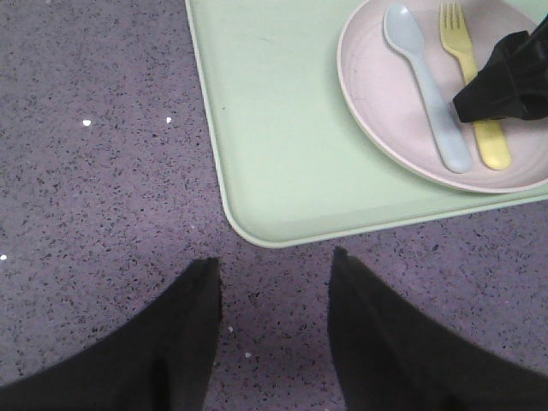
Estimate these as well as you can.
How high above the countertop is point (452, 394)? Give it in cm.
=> 21 centimeters
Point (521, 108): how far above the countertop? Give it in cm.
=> 7 centimeters
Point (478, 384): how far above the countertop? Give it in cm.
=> 21 centimeters
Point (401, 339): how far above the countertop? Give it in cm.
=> 19 centimeters
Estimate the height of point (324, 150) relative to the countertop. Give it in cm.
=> 0 centimeters
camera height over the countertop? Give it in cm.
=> 27 centimeters
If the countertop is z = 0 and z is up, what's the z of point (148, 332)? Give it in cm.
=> 19 centimeters
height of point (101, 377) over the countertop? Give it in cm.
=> 20 centimeters
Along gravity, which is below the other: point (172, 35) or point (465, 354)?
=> point (172, 35)
